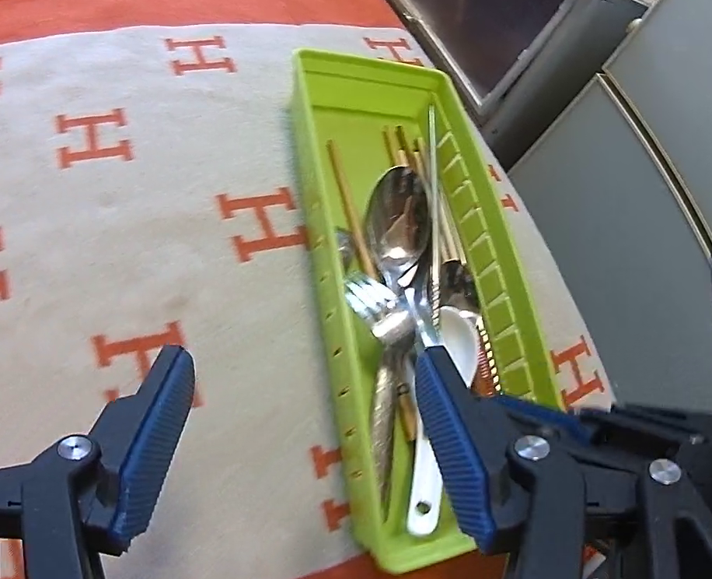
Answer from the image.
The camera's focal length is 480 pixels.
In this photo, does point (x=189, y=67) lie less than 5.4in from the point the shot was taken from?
nope
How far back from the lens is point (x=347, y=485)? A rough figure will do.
9in
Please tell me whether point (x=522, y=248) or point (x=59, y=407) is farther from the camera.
point (x=522, y=248)
